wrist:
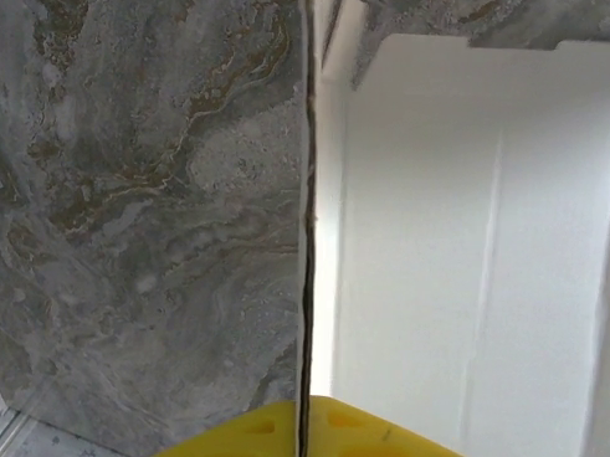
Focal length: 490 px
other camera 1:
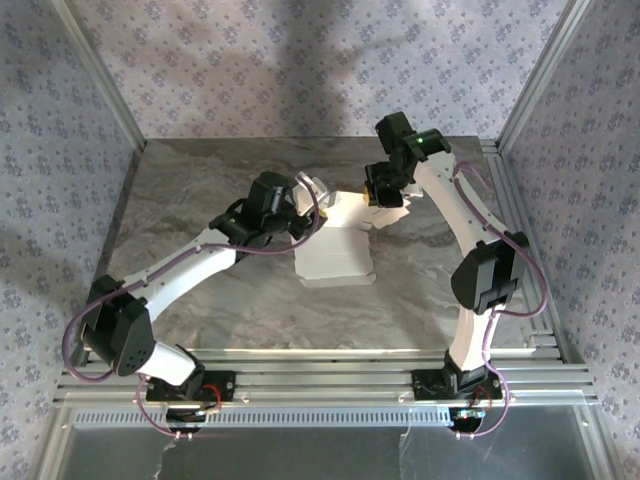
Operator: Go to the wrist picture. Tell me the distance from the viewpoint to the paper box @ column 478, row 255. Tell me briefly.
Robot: Close to 25.3 cm.
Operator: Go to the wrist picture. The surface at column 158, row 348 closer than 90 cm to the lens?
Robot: yes
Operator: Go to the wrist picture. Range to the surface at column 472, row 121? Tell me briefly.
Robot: Roughly 23.1 cm from the viewpoint.
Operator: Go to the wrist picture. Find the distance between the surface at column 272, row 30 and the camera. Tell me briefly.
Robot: Roughly 24.9 cm.
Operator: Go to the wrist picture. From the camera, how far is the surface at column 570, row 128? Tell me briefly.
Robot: It's about 23.0 cm away.
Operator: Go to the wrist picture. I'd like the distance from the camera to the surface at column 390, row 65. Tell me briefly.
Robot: About 23.1 cm from the camera.
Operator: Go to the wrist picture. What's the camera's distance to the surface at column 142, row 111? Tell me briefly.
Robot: I'd say 30.4 cm.
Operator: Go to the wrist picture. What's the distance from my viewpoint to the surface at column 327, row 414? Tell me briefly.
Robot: 8.3 cm from the camera.
